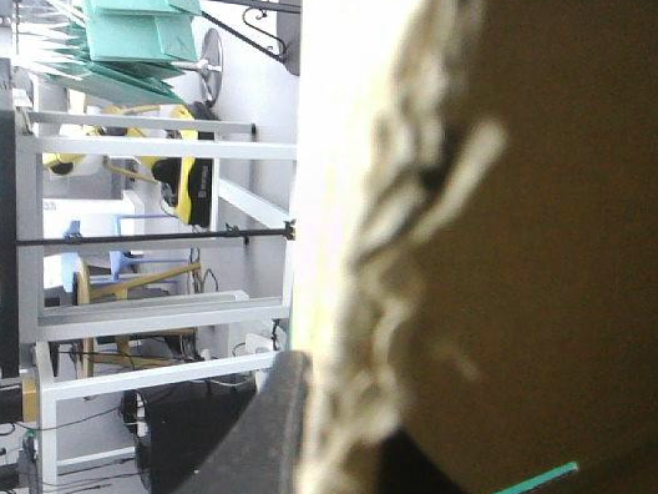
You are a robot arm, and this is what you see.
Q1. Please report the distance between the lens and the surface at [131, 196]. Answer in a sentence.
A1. Along the camera's viewing axis, the surface at [131, 196] is 196.0 in out.

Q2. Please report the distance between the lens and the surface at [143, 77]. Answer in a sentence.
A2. Along the camera's viewing axis, the surface at [143, 77] is 80.7 in out.

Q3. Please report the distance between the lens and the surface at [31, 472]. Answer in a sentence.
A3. Along the camera's viewing axis, the surface at [31, 472] is 82.8 in out.

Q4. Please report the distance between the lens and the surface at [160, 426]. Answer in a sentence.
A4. Along the camera's viewing axis, the surface at [160, 426] is 85.2 in out.

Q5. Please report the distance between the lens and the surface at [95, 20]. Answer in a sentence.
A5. Along the camera's viewing axis, the surface at [95, 20] is 72.6 in out.

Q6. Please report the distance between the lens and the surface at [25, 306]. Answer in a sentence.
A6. Along the camera's viewing axis, the surface at [25, 306] is 70.9 in out.

